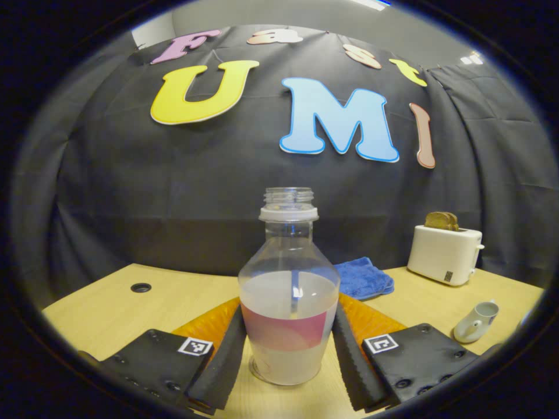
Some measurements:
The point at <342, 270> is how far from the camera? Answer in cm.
Close to 45.9cm.

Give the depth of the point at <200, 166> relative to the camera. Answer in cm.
Looks like 44.9cm.

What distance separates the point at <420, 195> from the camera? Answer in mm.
Close to 520mm.

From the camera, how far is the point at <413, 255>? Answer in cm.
Close to 46.2cm.

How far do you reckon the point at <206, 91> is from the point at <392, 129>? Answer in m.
About 0.621m.

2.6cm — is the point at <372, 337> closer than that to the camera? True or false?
False.

